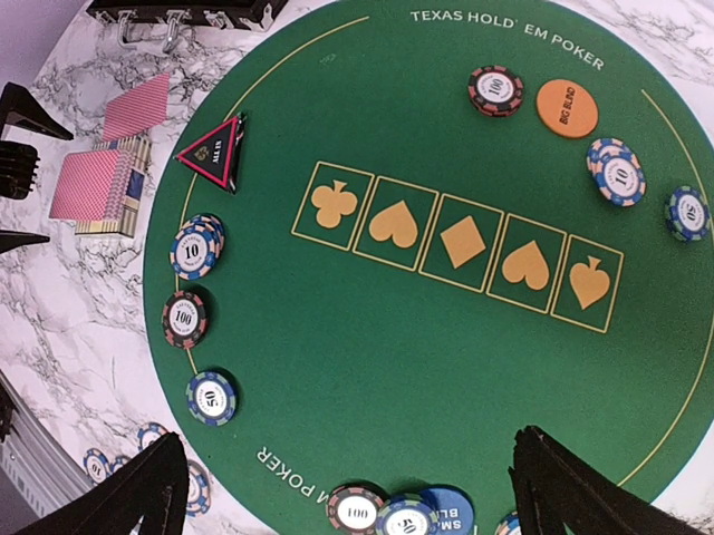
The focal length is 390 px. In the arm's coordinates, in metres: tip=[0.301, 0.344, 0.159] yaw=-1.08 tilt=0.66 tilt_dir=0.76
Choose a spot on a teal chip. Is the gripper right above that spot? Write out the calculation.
Teal chip: pixel (211, 396)
Going straight down, the gripper lands at: (397, 386)
Gap right in the image ~ -0.130 m
Gap up in the image ~ -0.011 m
Image right, in the arm's axes = (cos(yaw), sin(yaw)) = (cos(-1.08), sin(-1.08)) = (0.471, -0.882)
Image up, in the arm's axes = (-sin(yaw), cos(yaw)) = (0.882, 0.471)
Move = gap right * image right + gap up * image up = -0.130 * (0.471, -0.882) + (-0.011) * (0.882, 0.471) = (-0.071, 0.109) m
Goal = tip + move = (0.301, 0.344) + (-0.071, 0.109) = (0.230, 0.453) m
Length of the move = sqrt((-0.071)**2 + 0.109**2) = 0.130 m
Lined up (within 0.02 m)? 0.130 >= 0.02, so no
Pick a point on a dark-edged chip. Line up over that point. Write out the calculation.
Dark-edged chip: pixel (495, 89)
Going straight down, the gripper lands at: (397, 386)
Gap right in the image ~ 0.081 m
Gap up in the image ~ 0.197 m
Image right, in the arm's axes = (cos(yaw), sin(yaw)) = (cos(-1.08), sin(-1.08)) = (0.471, -0.882)
Image up, in the arm's axes = (-sin(yaw), cos(yaw)) = (0.882, 0.471)
Move = gap right * image right + gap up * image up = 0.081 * (0.471, -0.882) + 0.197 * (0.882, 0.471) = (0.212, 0.021) m
Goal = tip + move = (0.301, 0.344) + (0.212, 0.021) = (0.513, 0.365) m
Length of the move = sqrt(0.212**2 + 0.021**2) = 0.213 m
Lined up already (within 0.02 m)? 0.213 >= 0.02, so no
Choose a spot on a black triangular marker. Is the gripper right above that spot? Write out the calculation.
Black triangular marker: pixel (214, 153)
Going straight down, the gripper lands at: (397, 386)
Gap right in the image ~ -0.132 m
Gap up in the image ~ 0.170 m
Image right, in the arm's axes = (cos(yaw), sin(yaw)) = (cos(-1.08), sin(-1.08)) = (0.471, -0.882)
Image up, in the arm's axes = (-sin(yaw), cos(yaw)) = (0.882, 0.471)
Move = gap right * image right + gap up * image up = -0.132 * (0.471, -0.882) + 0.170 * (0.882, 0.471) = (0.088, 0.196) m
Goal = tip + move = (0.301, 0.344) + (0.088, 0.196) = (0.389, 0.540) m
Length of the move = sqrt(0.088**2 + 0.196**2) = 0.215 m
Lined up (within 0.02 m)? 0.215 >= 0.02, so no
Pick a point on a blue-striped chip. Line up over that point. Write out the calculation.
Blue-striped chip: pixel (192, 251)
Going straight down, the gripper lands at: (397, 386)
Gap right in the image ~ -0.143 m
Gap up in the image ~ 0.093 m
Image right, in the arm's axes = (cos(yaw), sin(yaw)) = (cos(-1.08), sin(-1.08)) = (0.471, -0.882)
Image up, in the arm's axes = (-sin(yaw), cos(yaw)) = (0.882, 0.471)
Move = gap right * image right + gap up * image up = -0.143 * (0.471, -0.882) + 0.093 * (0.882, 0.471) = (0.015, 0.170) m
Goal = tip + move = (0.301, 0.344) + (0.015, 0.170) = (0.316, 0.514) m
Length of the move = sqrt(0.015**2 + 0.170**2) = 0.171 m
Lined up already (within 0.02 m)? 0.171 >= 0.02, so no
